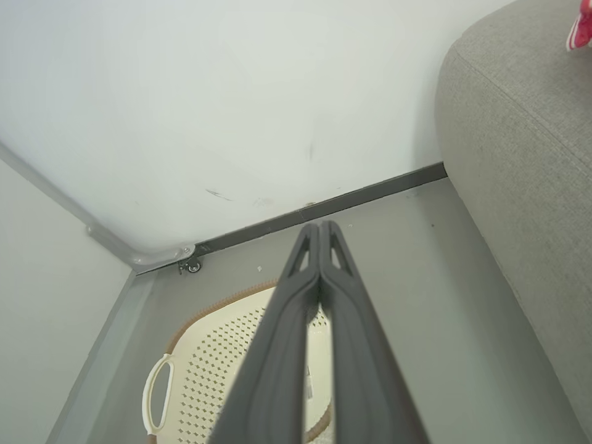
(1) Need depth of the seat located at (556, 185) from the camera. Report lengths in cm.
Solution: 23.4 centimetres.
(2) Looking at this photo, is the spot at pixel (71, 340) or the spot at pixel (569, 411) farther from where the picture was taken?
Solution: The spot at pixel (71, 340).
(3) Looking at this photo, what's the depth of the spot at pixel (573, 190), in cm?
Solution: 21.8 centimetres.
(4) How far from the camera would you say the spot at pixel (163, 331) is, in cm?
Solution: 77.4 centimetres.
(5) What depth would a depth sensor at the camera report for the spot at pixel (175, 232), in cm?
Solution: 84.1 centimetres.
